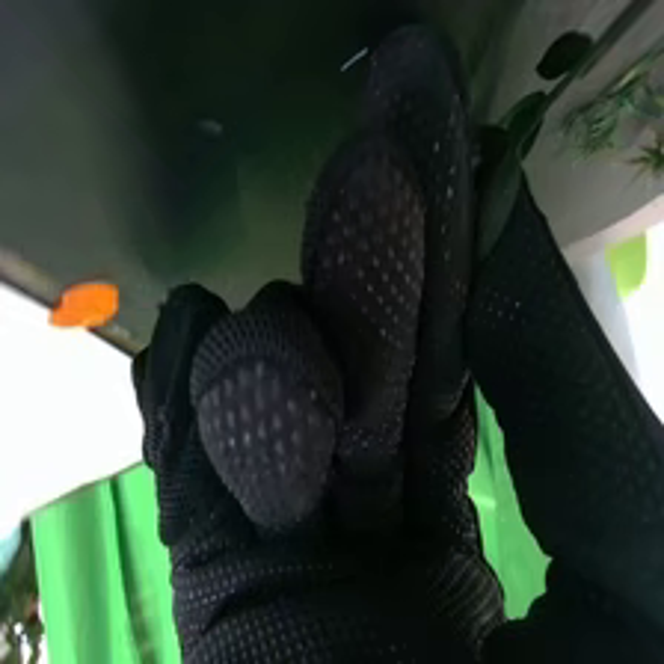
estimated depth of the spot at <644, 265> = 215.2 cm
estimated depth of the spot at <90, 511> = 116.7 cm
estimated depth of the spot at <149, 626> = 114.2 cm
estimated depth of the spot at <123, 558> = 116.4 cm
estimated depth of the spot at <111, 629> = 114.6 cm
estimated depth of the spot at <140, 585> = 115.9 cm
